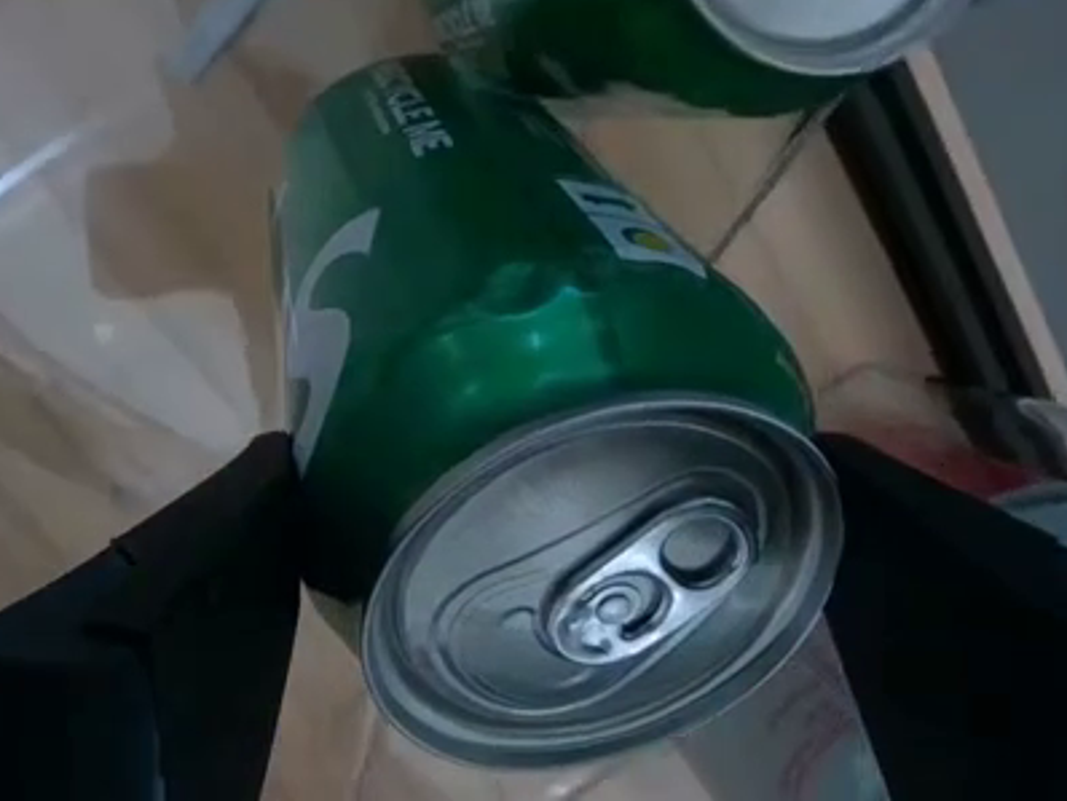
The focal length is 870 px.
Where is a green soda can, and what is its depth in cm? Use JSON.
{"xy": [569, 488], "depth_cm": 8.7}
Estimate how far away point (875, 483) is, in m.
0.09
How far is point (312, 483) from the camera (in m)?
0.09
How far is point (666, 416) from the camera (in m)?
0.09
